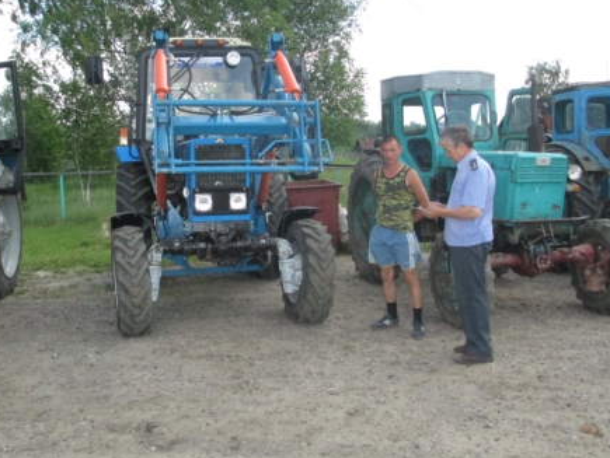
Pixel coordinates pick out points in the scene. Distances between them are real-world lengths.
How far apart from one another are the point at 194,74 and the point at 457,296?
3380 millimetres

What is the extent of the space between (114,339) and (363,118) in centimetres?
1767

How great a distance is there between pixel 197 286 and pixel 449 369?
3757 mm

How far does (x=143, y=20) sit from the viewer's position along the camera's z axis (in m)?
18.0

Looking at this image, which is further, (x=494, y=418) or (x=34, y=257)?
(x=34, y=257)

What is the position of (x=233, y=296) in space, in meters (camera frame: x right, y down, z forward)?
(-0.73, 0.69, 7.34)

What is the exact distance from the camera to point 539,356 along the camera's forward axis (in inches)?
202

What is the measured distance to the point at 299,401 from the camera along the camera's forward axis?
4299 millimetres

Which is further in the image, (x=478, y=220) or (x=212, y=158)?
(x=212, y=158)

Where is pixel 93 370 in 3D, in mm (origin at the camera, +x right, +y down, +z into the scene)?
(-1449, 968, 4909)

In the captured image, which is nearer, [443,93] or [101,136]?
[443,93]

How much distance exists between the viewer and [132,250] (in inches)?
219

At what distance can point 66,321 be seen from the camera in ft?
20.9

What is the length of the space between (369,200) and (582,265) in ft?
8.25

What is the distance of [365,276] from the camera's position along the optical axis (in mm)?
7949

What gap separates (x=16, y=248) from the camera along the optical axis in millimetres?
7961

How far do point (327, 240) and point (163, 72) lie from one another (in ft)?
6.24

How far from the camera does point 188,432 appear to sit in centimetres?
385

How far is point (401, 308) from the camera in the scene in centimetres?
668

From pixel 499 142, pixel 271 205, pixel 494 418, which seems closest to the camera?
pixel 494 418

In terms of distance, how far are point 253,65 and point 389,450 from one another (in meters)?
4.48

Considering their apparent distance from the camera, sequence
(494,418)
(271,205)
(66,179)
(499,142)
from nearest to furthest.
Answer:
(494,418) < (271,205) < (499,142) < (66,179)

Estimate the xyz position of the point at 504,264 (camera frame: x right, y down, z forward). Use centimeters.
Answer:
(171, 30, 620)
